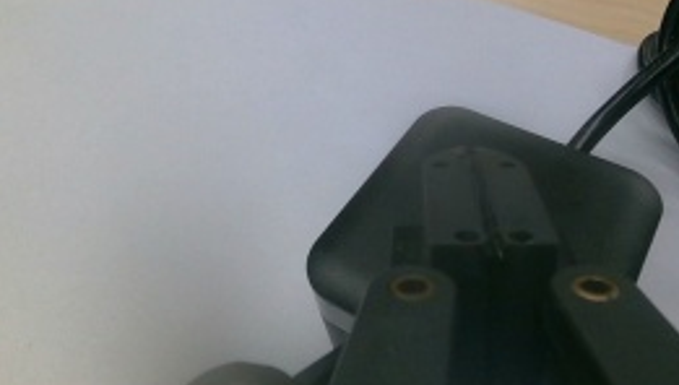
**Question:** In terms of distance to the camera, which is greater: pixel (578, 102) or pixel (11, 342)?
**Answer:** pixel (578, 102)

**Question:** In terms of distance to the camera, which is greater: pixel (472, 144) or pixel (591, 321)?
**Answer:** pixel (472, 144)

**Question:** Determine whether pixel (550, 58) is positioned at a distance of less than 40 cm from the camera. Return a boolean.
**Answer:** true

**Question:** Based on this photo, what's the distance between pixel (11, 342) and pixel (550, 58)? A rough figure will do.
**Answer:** 21 cm

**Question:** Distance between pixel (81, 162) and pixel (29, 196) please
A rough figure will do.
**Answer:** 2 cm

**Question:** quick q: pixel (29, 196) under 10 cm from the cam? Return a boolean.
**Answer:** false

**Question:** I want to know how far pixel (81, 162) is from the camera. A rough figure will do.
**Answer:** 23 cm

